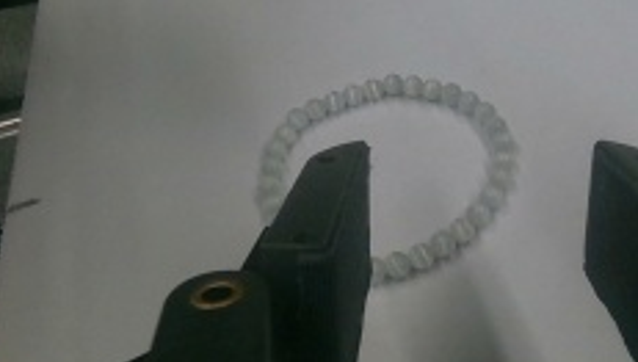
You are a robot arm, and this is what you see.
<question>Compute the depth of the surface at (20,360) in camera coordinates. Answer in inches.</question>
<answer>Roughly 5.9 in.</answer>
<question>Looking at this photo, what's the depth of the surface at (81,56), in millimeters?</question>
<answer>That's 210 mm.</answer>
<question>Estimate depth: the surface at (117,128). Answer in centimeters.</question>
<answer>That's 18.6 cm.</answer>
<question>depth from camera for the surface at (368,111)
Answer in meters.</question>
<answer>Close to 0.170 m.</answer>
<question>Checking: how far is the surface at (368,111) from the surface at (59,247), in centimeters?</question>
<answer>8.7 cm or so.</answer>
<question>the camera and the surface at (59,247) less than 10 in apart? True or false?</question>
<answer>True</answer>
